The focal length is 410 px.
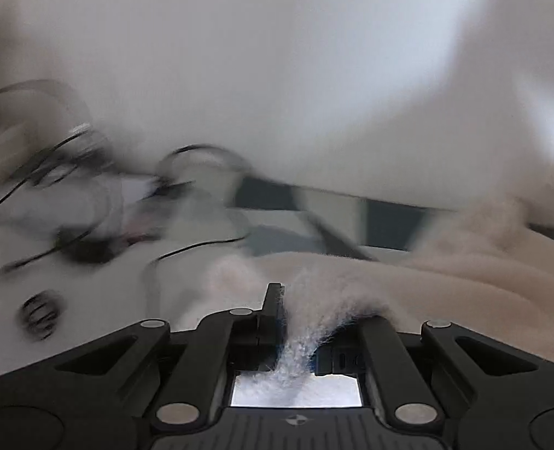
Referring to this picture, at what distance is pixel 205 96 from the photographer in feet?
1.90

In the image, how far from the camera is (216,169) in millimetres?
627

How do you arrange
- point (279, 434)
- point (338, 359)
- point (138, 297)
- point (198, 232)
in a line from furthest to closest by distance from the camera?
point (198, 232), point (138, 297), point (338, 359), point (279, 434)

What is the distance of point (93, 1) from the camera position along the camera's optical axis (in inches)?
20.72

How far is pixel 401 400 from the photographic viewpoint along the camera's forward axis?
2.60 inches

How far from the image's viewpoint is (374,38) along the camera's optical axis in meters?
0.48

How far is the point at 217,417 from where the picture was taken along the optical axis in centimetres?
6.6

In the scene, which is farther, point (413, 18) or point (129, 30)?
point (129, 30)

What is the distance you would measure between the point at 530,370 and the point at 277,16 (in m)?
0.53

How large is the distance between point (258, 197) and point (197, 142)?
0.13 m

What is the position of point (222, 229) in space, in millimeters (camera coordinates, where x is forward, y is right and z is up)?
(532, -71, -6)

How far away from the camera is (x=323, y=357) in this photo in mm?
103

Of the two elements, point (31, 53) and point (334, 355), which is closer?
point (334, 355)

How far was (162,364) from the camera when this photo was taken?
0.09 m

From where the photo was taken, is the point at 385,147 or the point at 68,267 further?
the point at 385,147

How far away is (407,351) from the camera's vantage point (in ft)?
0.29

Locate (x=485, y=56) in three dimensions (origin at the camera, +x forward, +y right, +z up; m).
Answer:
(0.451, 0.272, 0.218)

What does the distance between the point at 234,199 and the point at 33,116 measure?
439mm

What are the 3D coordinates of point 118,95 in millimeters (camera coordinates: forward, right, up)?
(607, -260, 206)

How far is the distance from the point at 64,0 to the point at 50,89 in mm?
165

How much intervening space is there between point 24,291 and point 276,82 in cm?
42.1

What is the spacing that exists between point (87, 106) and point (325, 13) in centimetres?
42.4

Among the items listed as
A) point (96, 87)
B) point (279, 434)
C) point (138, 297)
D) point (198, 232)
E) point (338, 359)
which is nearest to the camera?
point (279, 434)
